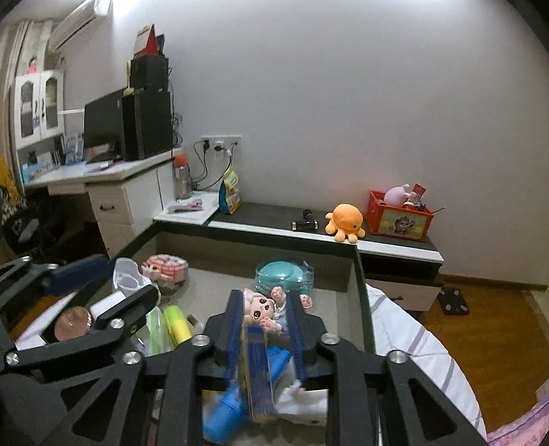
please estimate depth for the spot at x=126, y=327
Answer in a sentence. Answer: The spot at x=126, y=327 lies at roughly 8.3 cm from the camera.
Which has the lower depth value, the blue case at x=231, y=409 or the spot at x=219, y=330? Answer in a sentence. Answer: Depth-wise, of the blue case at x=231, y=409 and the spot at x=219, y=330, the nearer is the spot at x=219, y=330.
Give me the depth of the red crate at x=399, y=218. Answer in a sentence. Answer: Measured from the camera, the red crate at x=399, y=218 is 100.0 cm away.
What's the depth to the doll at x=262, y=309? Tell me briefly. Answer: The doll at x=262, y=309 is at a depth of 19.5 cm.
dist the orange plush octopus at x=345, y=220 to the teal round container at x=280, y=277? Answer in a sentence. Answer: From the orange plush octopus at x=345, y=220 to the teal round container at x=280, y=277 it is 80.0 cm.
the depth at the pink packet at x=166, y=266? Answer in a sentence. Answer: The camera sees the pink packet at x=166, y=266 at a depth of 23.8 cm.
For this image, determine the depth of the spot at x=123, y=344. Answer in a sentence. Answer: Seen from the camera, the spot at x=123, y=344 lies at a depth of 7.4 cm.
